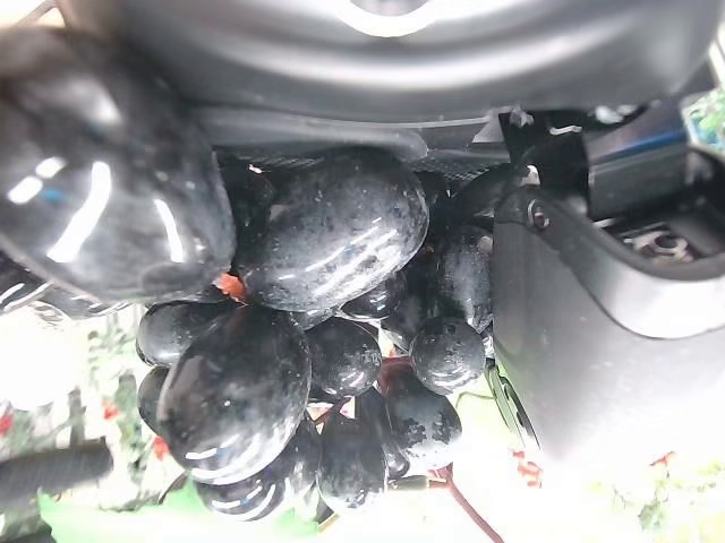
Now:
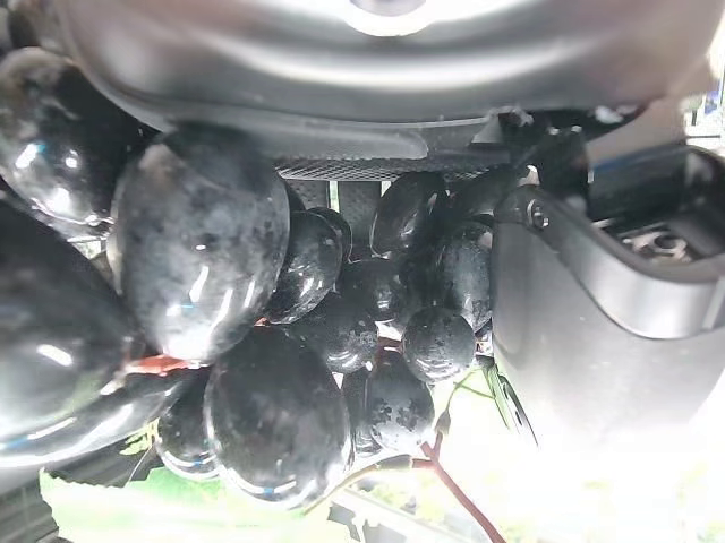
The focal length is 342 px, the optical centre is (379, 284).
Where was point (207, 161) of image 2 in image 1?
moved
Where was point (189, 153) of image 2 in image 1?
moved
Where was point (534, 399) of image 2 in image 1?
on the gripper
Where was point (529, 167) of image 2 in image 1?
on the gripper
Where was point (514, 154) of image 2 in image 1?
on the gripper
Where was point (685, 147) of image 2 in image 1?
on the gripper
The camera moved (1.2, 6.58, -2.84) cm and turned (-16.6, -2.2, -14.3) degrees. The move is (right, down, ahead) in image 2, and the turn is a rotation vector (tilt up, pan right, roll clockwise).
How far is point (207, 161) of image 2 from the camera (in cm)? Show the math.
In image 1: it moved, so can't triangulate
Estimated depth ≈ 6.1 cm
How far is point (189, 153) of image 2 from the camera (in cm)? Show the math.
In image 1: it moved, so can't triangulate
Estimated depth ≈ 6.0 cm
